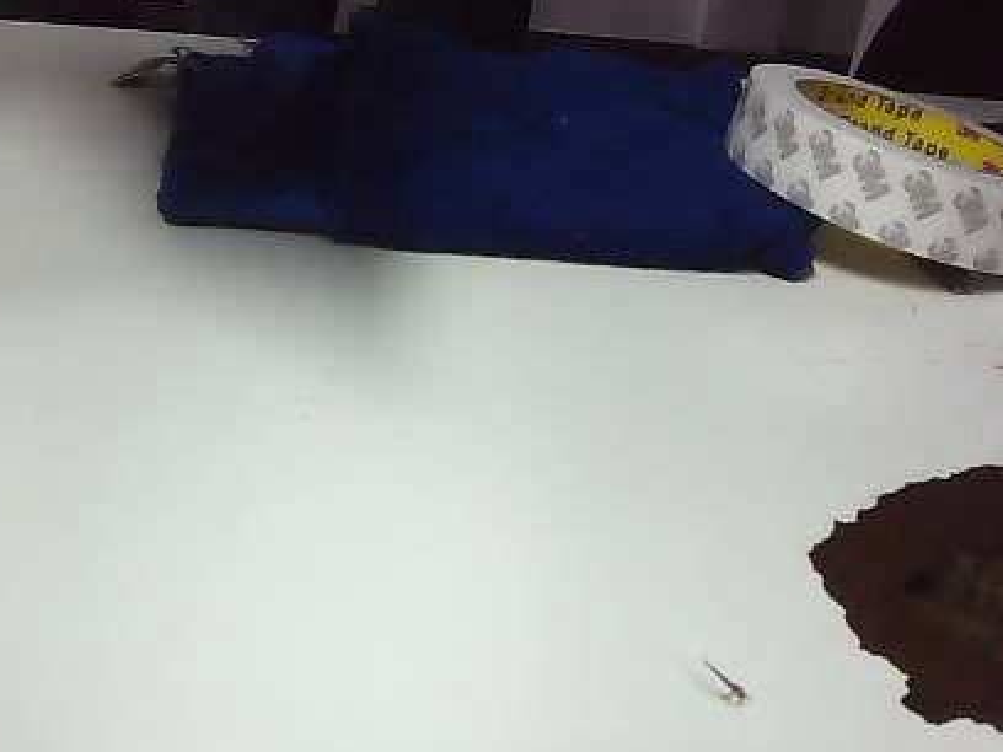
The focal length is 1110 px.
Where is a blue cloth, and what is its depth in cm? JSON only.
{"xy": [399, 136], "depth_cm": 36.5}
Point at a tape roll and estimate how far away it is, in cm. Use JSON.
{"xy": [883, 165], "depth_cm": 33.9}
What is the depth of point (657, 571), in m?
0.237
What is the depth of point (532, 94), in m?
0.408
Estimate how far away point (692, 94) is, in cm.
43.5
